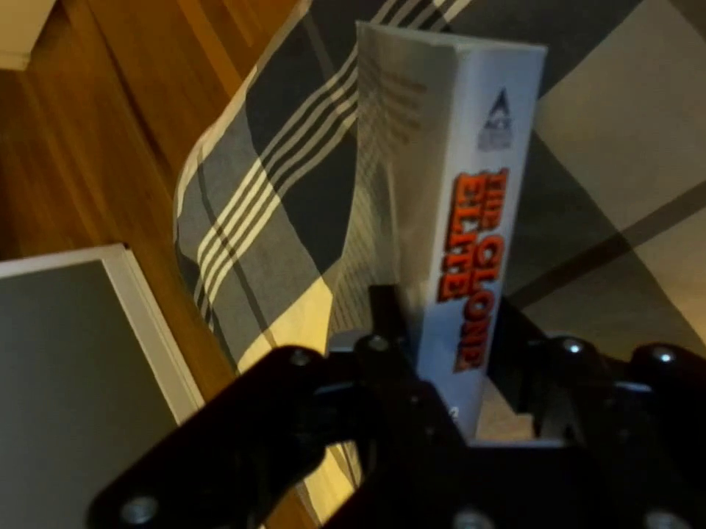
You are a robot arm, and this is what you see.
Operator: Tell me if point <88, 225> is farther away than point <616, 399>.
Robot: yes
Operator: Assess if point <334, 442> is at a larger distance from the camera than point <121, 310>.
Robot: no
Operator: Give me the depth of point <126, 56>. (Unit: metres)
Robot: 1.61
Operator: Roughly how much farther back than point <687, 110> is point <104, 67> (metres)?
Robot: 1.46
